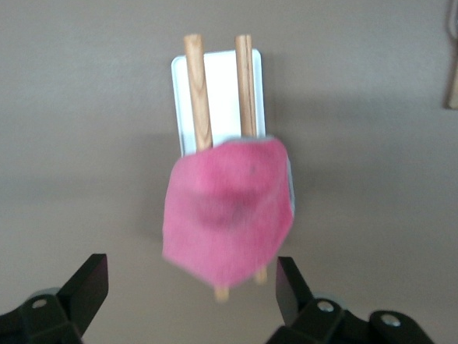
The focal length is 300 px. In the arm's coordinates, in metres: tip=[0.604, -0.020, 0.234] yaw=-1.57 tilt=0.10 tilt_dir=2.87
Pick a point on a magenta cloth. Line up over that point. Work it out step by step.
Magenta cloth: at (228, 215)
Spot straight below the gripper: (202, 210)
Gap right in the image ≈ 0.023 m
Gap up in the image ≈ -0.007 m
Image right, in the arm's axes = (cos(yaw), sin(yaw)) = (cos(-1.57), sin(-1.57)) = (0.001, -1.000)
Image up, in the arm's axes = (-sin(yaw), cos(yaw)) = (1.000, 0.001)
Move = gap right * image right + gap up * image up = 0.023 * (0.001, -1.000) + (-0.007) * (1.000, 0.001) = (-0.007, -0.023) m
Goal = tip + move = (0.604, -0.020) + (-0.007, -0.023) = (0.597, -0.043) m
Length of the move = sqrt((-0.007)^2 + (-0.023)^2) = 0.024 m
Lined up to begin with (within 0.02 m)? 0.024 >= 0.02, so no
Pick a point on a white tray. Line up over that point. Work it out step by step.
White tray: at (221, 79)
Spot straight below the gripper: (202, 210)
Gap right in the image ≈ 0.020 m
Gap up in the image ≈ 0.120 m
Image right, in the arm's axes = (cos(yaw), sin(yaw)) = (cos(-1.57), sin(-1.57)) = (0.001, -1.000)
Image up, in the arm's axes = (-sin(yaw), cos(yaw)) = (1.000, 0.001)
Move = gap right * image right + gap up * image up = 0.020 * (0.001, -1.000) + 0.120 * (1.000, 0.001) = (0.120, -0.020) m
Goal = tip + move = (0.604, -0.020) + (0.120, -0.020) = (0.724, -0.040) m
Length of the move = sqrt(0.120^2 + (-0.020)^2) = 0.122 m
Lined up to begin with (within 0.02 m)? 0.122 >= 0.02, so no
